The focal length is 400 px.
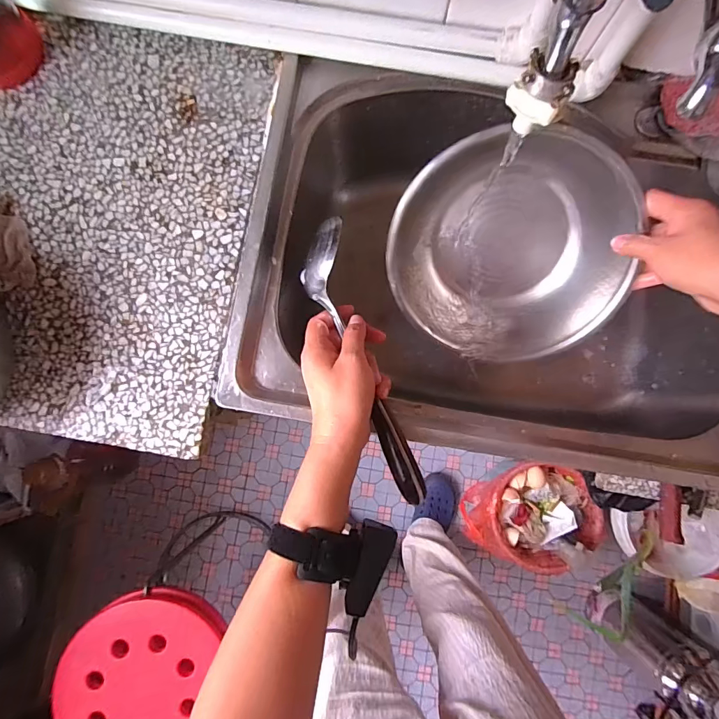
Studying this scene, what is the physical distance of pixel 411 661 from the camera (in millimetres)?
1123

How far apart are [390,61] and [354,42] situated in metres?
0.043

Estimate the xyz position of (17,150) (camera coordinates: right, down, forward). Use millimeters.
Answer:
(-364, -223, 430)

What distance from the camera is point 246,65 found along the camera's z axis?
17.44 inches

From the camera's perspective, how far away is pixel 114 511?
115.4 centimetres

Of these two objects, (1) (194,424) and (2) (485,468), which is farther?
(2) (485,468)

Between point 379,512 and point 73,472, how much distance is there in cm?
81.4

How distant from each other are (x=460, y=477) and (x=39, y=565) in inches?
45.27

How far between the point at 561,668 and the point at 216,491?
3.572 ft

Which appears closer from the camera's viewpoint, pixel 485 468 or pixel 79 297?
pixel 79 297

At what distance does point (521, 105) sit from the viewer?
282 millimetres

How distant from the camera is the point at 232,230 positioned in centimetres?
43.1

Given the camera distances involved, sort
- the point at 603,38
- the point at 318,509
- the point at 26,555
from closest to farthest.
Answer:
the point at 318,509 < the point at 603,38 < the point at 26,555

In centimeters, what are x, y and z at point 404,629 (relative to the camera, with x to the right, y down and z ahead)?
(12.8, 76.7, 114.5)

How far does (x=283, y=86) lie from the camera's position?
17.06 inches

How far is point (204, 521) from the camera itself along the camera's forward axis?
1172 mm

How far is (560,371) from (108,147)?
0.636 m

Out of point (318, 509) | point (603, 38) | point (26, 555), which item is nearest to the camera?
point (318, 509)

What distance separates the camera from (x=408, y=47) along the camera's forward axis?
425 mm

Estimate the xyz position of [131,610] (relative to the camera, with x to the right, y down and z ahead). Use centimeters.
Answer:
(-41.4, 45.6, 73.4)

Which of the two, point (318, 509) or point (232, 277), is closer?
point (318, 509)

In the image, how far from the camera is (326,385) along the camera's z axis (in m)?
0.348

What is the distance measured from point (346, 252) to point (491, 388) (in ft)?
0.978
